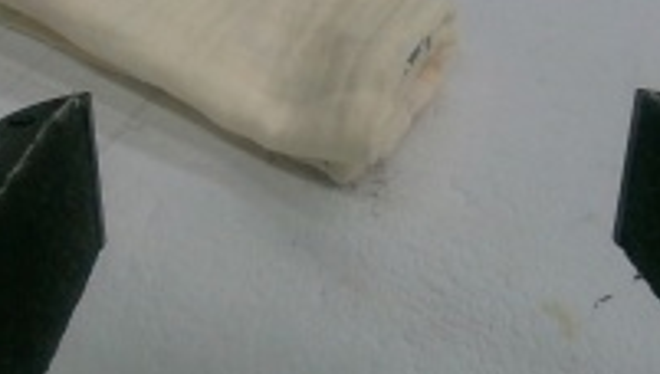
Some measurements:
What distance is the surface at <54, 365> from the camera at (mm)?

Roughly 157 millimetres from the viewpoint.

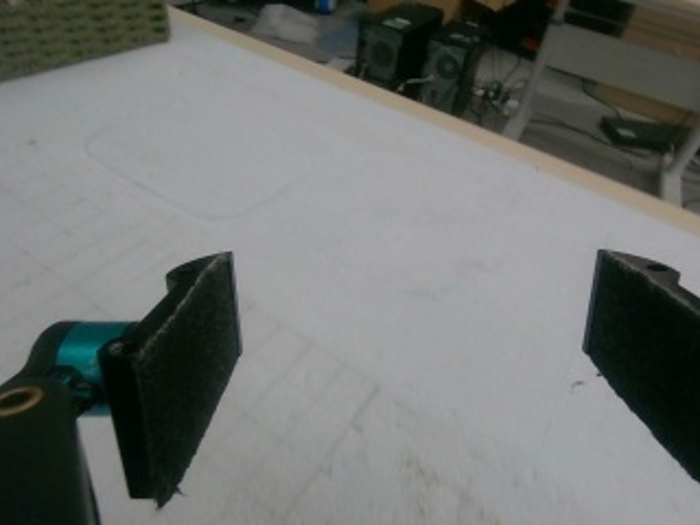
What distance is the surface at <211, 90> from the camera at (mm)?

Roughly 425 millimetres from the viewpoint.

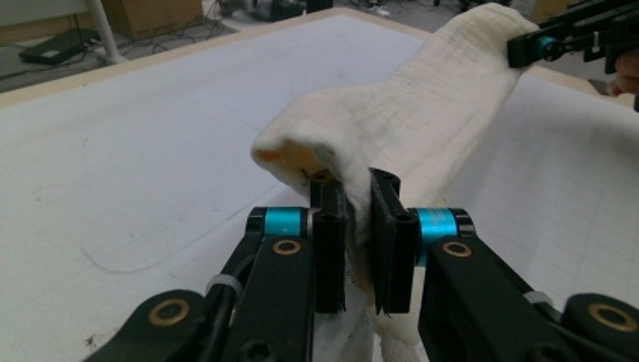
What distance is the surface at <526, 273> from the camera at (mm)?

Roughly 188 millimetres from the viewpoint.

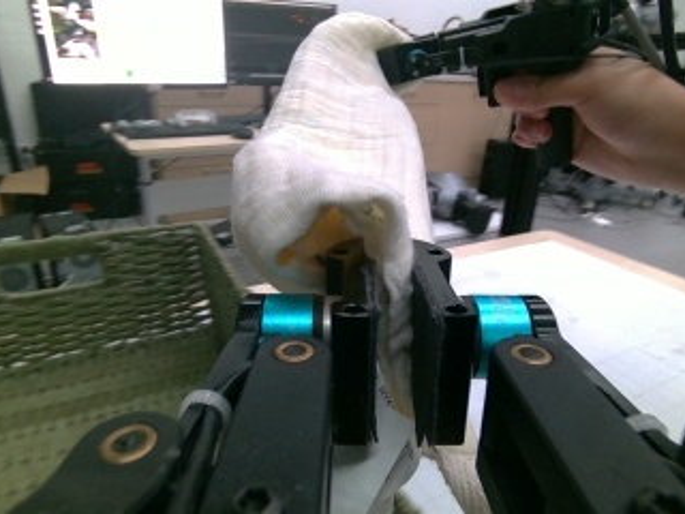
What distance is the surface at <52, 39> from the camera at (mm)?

Roughly 1468 millimetres from the viewpoint.

